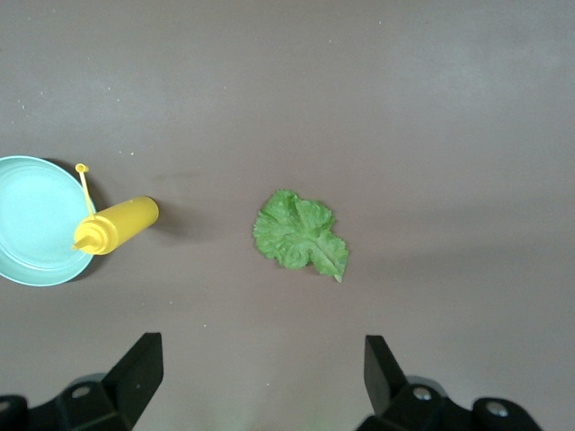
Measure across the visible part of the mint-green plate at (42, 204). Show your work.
True span ≈ 19.1 cm
Opposite edges: (46, 161), (46, 285)
Span in the image = 285 − 161 = 124 px
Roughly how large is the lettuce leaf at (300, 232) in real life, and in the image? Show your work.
True span ≈ 14.2 cm
Opposite edges: (257, 218), (345, 247)
Span in the image = √((345 − 257)² + (247 − 218)²) = 93 px
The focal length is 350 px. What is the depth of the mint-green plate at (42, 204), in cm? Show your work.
Depth = focal length × true span ÷ span in the image = 350 × 19.1 ÷ 124 = 53.9 cm
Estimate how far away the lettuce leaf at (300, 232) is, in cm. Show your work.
Depth = focal length × true span ÷ span in the image = 350 × 14.2 ÷ 93 = 53.4 cm
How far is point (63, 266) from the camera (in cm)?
53.7
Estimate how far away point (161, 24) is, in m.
0.473
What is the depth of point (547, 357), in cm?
58.7
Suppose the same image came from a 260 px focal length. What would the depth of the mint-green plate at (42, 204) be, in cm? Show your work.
Depth = focal length × true span ÷ span in the image = 260 × 19.1 ÷ 124 = 40.0 cm
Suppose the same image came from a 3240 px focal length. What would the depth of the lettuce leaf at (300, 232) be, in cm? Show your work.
Depth = focal length × true span ÷ span in the image = 3240 × 14.2 ÷ 93 = 494.7 cm
